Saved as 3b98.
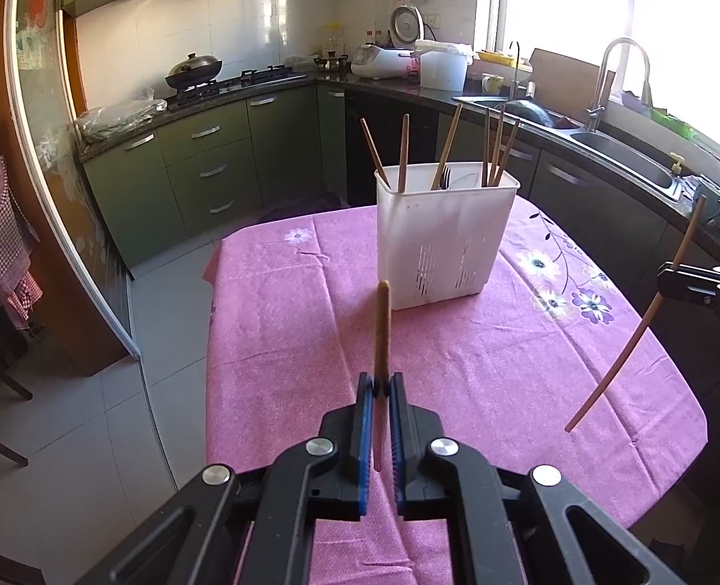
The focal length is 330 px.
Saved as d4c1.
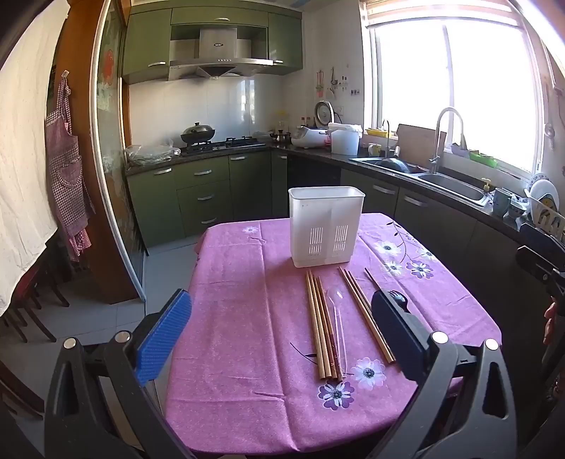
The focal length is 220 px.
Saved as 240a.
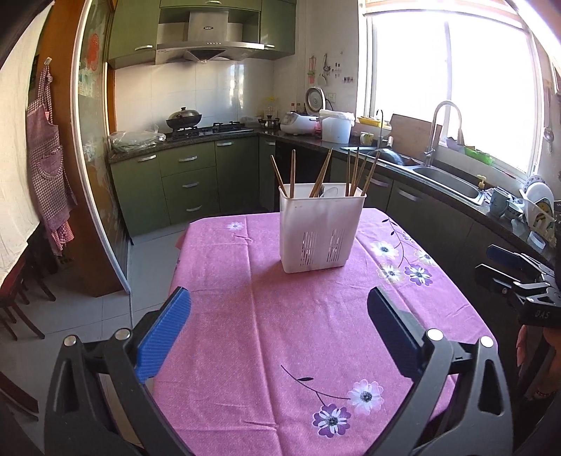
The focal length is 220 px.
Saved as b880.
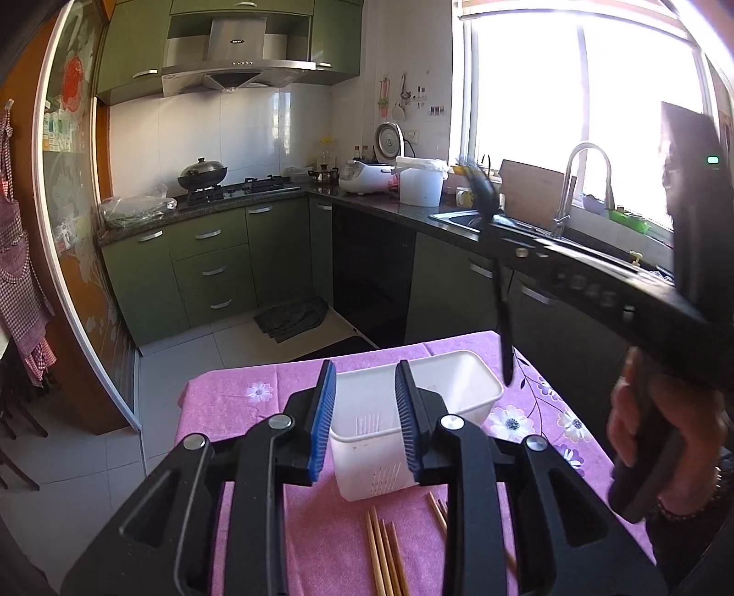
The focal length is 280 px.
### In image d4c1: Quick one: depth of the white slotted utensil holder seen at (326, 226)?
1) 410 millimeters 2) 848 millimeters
1

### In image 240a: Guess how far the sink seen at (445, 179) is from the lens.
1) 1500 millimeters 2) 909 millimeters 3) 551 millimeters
2

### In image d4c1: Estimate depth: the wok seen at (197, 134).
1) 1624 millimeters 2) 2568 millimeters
1

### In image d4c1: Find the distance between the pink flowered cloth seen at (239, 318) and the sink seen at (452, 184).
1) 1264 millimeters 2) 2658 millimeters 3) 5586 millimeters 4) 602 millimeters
1

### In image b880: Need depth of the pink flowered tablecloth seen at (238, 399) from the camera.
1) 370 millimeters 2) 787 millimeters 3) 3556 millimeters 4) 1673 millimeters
1

